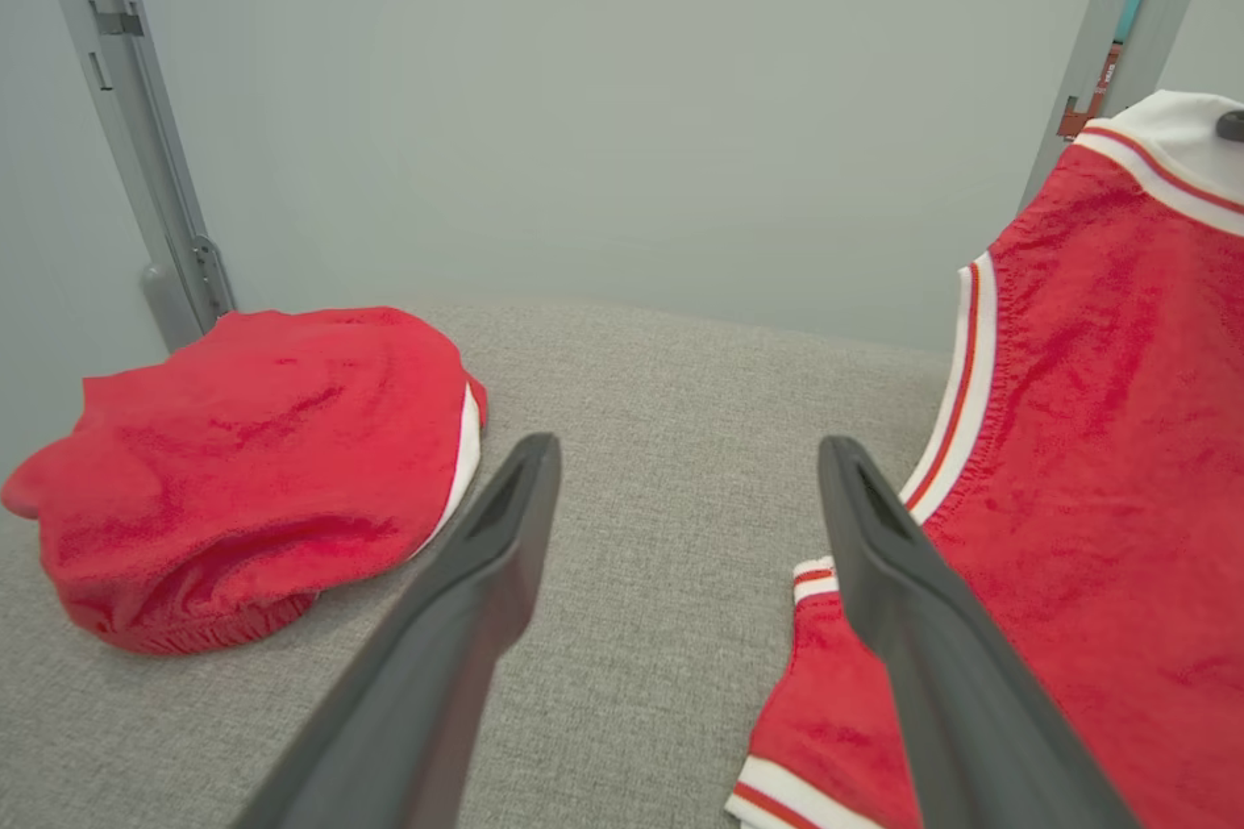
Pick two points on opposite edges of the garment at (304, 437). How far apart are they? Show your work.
Real span ~ 16.2 cm
Endpoints: (50, 577), (458, 353)
Apparent span = sqrt((458 - 50)**2 + (577 - 353)**2) = 465 px
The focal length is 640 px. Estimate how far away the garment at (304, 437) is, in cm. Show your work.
Depth = focal length * real span / apparent span = 640 * 16.2 / 465 = 22.3 cm
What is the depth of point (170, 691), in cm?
19.0
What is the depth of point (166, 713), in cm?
18.4
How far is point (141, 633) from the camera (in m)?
0.186
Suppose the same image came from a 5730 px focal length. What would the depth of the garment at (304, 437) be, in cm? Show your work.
Depth = focal length * real span / apparent span = 5730 * 16.2 / 465 = 199.6 cm
